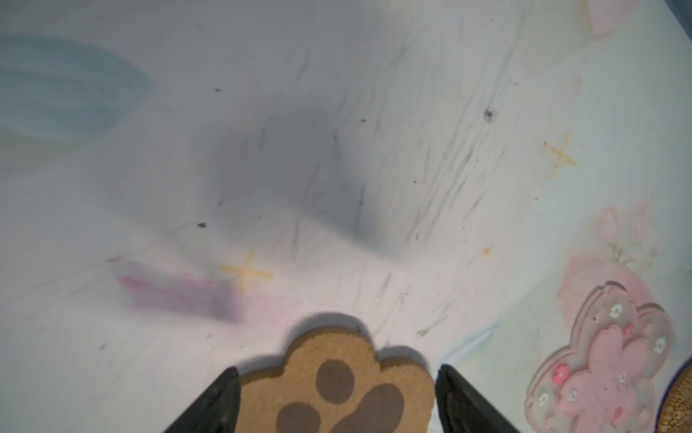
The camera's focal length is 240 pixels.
The camera is separated from the paw coaster near (337, 377) by 0.13 metres.
Straight-line distance, point (262, 225) to the paw coaster near (337, 377): 0.08 metres.
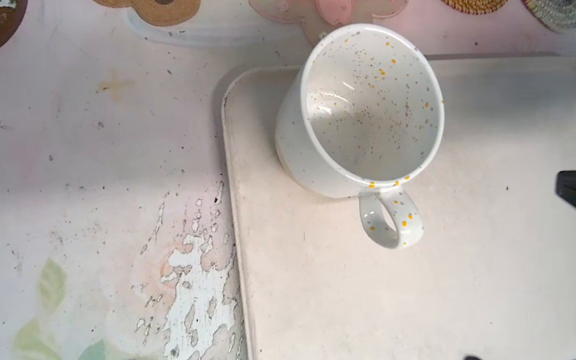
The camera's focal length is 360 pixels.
The camera is separated from the large cream rectangular tray near (493, 259) by 0.31 metres.
Straight-line distance, point (94, 239) to the large cream rectangular tray near (493, 259): 0.32 metres.
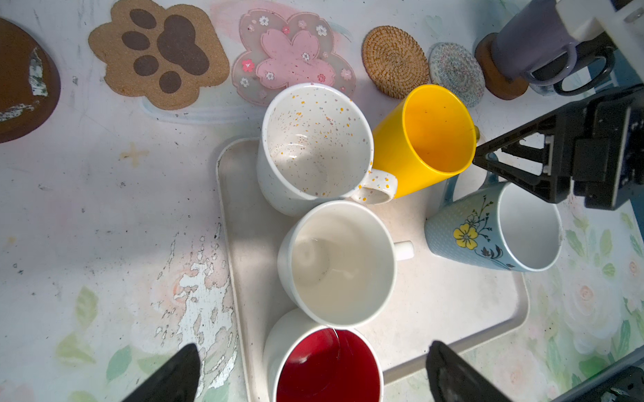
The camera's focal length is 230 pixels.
The camera is separated from point (332, 343) by 0.24 metres.
Straight-line distance, point (430, 232) to point (280, 107): 0.23 metres.
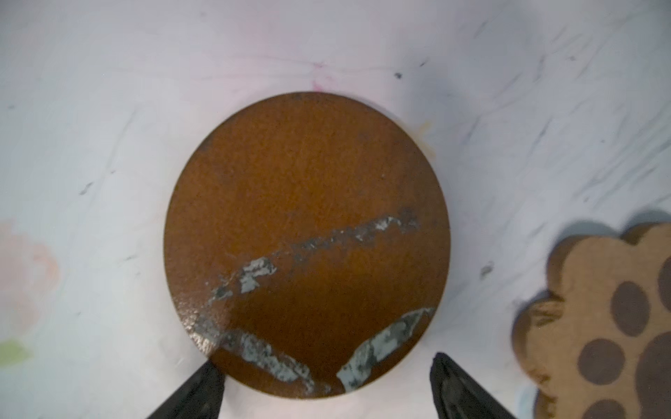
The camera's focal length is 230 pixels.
The camera is separated from point (117, 385) by 0.09 metres.
Straight-line distance, point (391, 72) to the brown round disc coaster near (304, 218): 0.07 metres.
